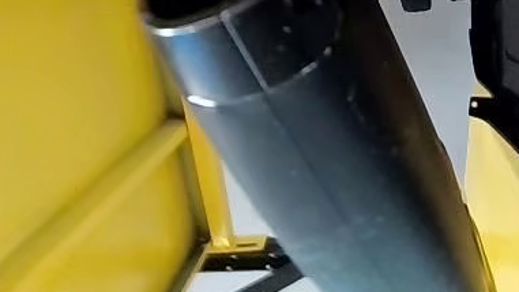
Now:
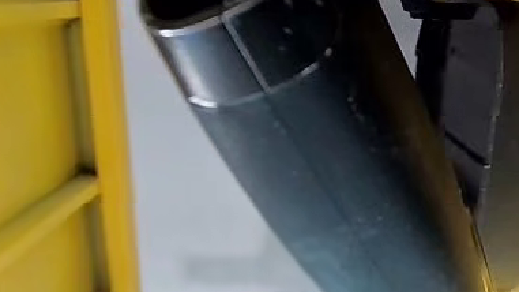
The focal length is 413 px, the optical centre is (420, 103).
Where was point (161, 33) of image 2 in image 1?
on the gripper
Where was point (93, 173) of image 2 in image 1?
[181, 118]
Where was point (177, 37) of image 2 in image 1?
on the gripper
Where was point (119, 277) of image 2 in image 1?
[211, 211]
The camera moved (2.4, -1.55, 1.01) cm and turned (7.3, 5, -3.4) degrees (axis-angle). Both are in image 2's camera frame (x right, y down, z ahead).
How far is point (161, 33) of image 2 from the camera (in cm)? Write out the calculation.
Same point in image 1: it moves with the camera, so can't triangulate
Estimated depth ≈ 5.2 cm
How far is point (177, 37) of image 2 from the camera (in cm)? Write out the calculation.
Same point in image 1: it moves with the camera, so can't triangulate
Estimated depth ≈ 5.1 cm
